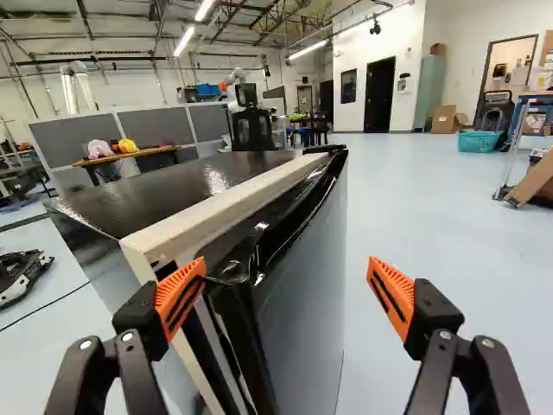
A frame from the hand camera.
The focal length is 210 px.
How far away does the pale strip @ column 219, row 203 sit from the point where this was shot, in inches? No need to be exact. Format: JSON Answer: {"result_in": 9}
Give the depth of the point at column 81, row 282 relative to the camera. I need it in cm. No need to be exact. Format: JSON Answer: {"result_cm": 138}
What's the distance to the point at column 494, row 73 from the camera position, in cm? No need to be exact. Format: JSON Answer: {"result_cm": 456}
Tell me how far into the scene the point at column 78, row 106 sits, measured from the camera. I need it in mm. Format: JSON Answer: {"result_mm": 2731}
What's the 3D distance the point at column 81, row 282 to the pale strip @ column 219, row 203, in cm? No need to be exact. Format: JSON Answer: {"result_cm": 181}
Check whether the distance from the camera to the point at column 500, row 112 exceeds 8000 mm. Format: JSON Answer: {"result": false}
